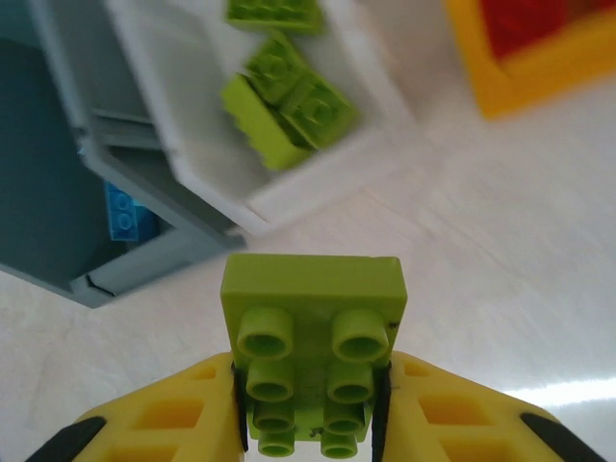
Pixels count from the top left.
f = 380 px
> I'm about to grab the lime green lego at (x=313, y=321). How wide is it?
0.032m
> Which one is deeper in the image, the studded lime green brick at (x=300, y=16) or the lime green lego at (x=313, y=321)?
the studded lime green brick
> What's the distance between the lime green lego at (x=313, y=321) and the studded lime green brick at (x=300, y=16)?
0.213m
